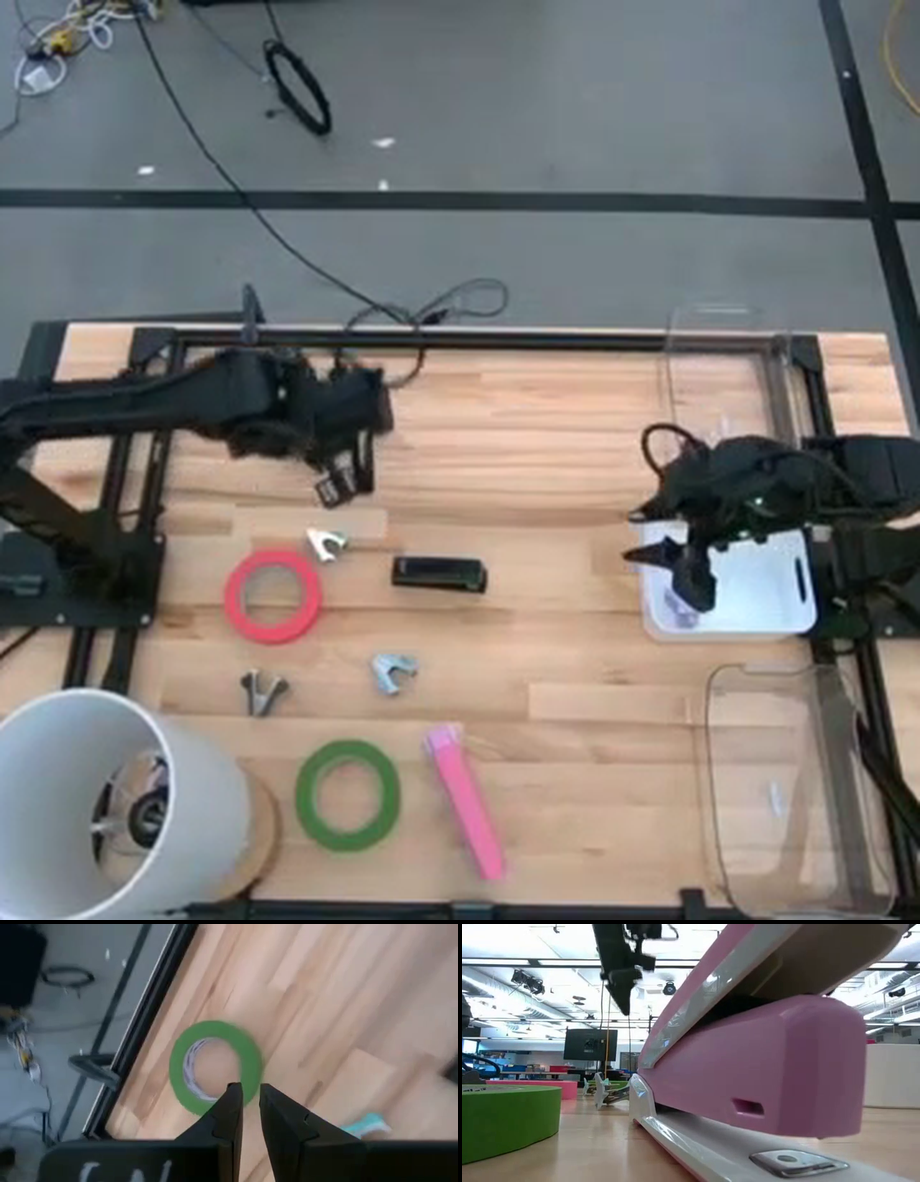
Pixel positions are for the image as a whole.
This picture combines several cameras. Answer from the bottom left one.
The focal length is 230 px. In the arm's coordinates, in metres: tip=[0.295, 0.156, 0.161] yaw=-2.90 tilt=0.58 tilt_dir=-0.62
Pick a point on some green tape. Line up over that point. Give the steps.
Green tape: at (214, 1066)
Spot straight below the gripper: (299, 1082)
Offset right in the image ≈ -0.109 m
Offset up in the image ≈ 0.021 m
Image right, in the arm's axes = (cos(yaw), sin(yaw)) = (cos(-2.90), sin(-2.90)) = (-0.971, -0.239)
Image up, in the arm's axes = (-sin(yaw), cos(yaw)) = (0.239, -0.971)
Move = offset right × image right + offset up × image up = -0.109 × (-0.971, -0.239) + 0.021 × (0.239, -0.971) = (0.111, 0.006) m
New position = tip + move = (0.295, 0.156) + (0.111, 0.006) = (0.406, 0.162) m
Length of the move = √(0.111² + 0.006²) = 0.111 m
Lined up to begin with (within 0.02 m)? 0.111 ≥ 0.02, so no
